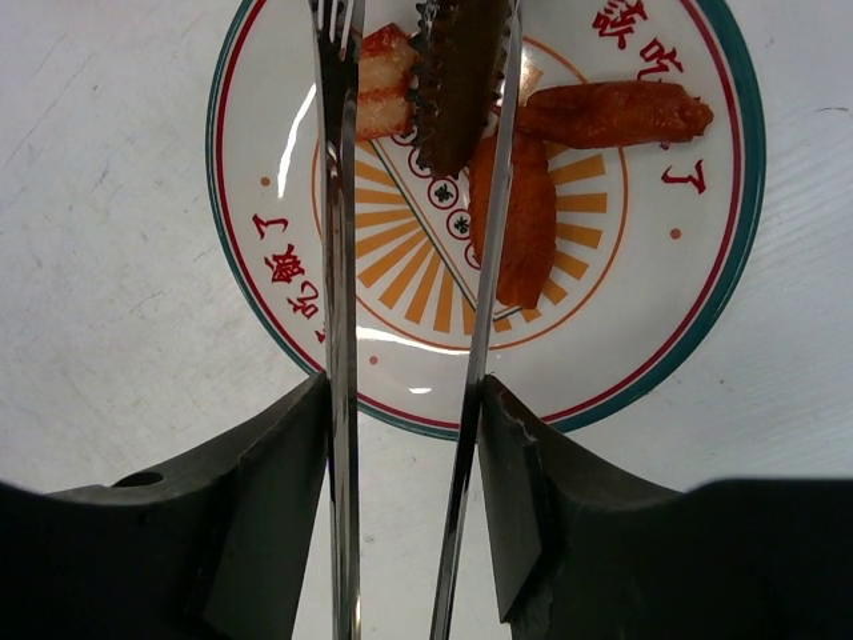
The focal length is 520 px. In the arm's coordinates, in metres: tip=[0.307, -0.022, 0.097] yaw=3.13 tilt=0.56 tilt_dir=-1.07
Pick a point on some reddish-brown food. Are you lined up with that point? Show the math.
Reddish-brown food: pixel (605, 114)
Where the gripper would land: (468, 296)
Gap right in the image ≈ 0.046 m
Gap up in the image ≈ 0.073 m
Image right, in the arm's axes = (cos(yaw), sin(yaw)) = (cos(3.13), sin(3.13)) = (-1.000, 0.012)
Image up, in the arm's axes = (-sin(yaw), cos(yaw)) = (-0.012, -1.000)
Move = gap right · image right + gap up · image up = 0.046 · (-1.000, 0.012) + 0.073 · (-0.012, -1.000) = (-0.047, -0.072) m
Target = tip + move = (0.307, -0.022) + (-0.047, -0.072) = (0.260, -0.094) m
Length of the move = √((-0.047)² + (-0.072)²) = 0.086 m
Lined up (within 0.02 m)? 0.086 ≥ 0.02, so no
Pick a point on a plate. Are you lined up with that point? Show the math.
Plate: pixel (659, 219)
Where the gripper would land: (468, 296)
Gap right in the image ≈ 0.069 m
Gap up in the image ≈ 0.038 m
Image right, in the arm's axes = (cos(yaw), sin(yaw)) = (cos(3.13), sin(3.13)) = (-1.000, 0.012)
Image up, in the arm's axes = (-sin(yaw), cos(yaw)) = (-0.012, -1.000)
Move = gap right · image right + gap up · image up = 0.069 · (-1.000, 0.012) + 0.038 · (-0.012, -1.000) = (-0.069, -0.037) m
Target = tip + move = (0.307, -0.022) + (-0.069, -0.037) = (0.238, -0.059) m
Length of the move = √((-0.069)² + (-0.037)²) = 0.078 m
Lined up (within 0.02 m)? 0.078 ≥ 0.02, so no
